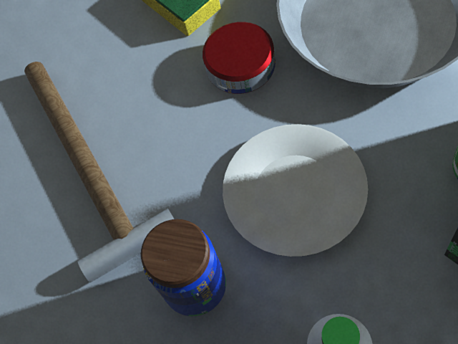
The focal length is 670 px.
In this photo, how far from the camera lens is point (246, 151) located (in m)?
0.75

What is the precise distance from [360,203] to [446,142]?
0.410ft

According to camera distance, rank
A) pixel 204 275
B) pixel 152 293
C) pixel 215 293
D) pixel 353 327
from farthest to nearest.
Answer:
pixel 152 293 > pixel 215 293 > pixel 204 275 > pixel 353 327

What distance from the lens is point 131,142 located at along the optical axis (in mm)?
792

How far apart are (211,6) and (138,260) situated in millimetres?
333

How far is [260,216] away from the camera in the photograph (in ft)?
2.38

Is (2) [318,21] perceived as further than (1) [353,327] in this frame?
Yes

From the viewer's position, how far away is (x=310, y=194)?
731mm

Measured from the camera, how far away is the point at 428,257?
0.69m

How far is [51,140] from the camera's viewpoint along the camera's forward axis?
808 millimetres

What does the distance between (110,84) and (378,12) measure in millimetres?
342

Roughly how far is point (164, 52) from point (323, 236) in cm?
31.5

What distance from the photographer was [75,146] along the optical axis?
770mm

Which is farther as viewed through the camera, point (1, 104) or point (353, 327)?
point (1, 104)

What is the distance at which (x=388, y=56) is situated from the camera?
0.80 metres

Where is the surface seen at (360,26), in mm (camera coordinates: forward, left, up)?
(819, -160, 176)

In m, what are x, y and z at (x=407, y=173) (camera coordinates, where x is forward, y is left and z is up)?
(0.732, -0.194, -0.002)
